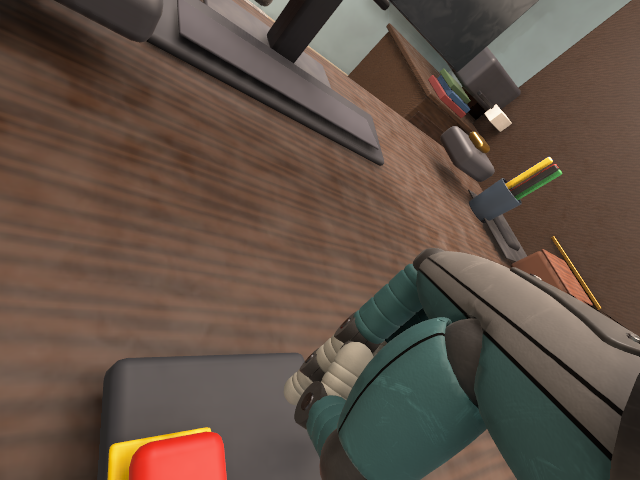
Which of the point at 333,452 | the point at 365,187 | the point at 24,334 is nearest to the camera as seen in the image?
the point at 333,452

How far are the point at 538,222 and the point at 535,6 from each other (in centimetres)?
223.3

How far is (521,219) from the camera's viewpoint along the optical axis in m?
1.961

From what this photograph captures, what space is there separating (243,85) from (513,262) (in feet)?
3.012

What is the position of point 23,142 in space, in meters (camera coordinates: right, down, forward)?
(-0.217, -0.071, 0.260)

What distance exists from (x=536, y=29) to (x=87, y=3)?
3640mm

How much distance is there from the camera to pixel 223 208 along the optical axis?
0.362m

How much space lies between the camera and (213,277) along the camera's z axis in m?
0.310

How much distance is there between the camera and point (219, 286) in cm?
30.9

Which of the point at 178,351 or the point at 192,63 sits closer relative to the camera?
the point at 178,351

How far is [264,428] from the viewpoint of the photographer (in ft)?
0.749

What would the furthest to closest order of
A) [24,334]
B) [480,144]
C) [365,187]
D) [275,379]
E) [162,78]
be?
[480,144] > [365,187] > [162,78] > [275,379] > [24,334]

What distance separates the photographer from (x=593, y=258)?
1.695m

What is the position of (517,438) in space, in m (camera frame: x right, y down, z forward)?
(0.031, 0.031, 0.055)

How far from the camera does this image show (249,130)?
18.43 inches

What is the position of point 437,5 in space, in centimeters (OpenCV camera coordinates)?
(18.5, -36.9, 55.7)

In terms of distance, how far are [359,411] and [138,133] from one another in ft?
1.135

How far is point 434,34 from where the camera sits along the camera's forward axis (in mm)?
599

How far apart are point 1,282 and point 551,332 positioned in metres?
0.271

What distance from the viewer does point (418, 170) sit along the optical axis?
88.4 centimetres

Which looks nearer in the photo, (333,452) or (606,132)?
(333,452)

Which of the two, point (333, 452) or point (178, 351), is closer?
point (333, 452)

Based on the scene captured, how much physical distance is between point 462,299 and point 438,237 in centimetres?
68.6
